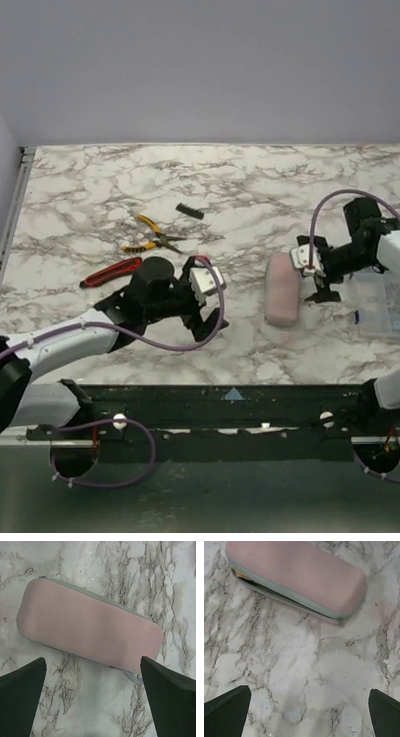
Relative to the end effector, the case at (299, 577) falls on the left.
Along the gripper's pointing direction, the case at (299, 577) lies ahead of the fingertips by 0.147 metres.
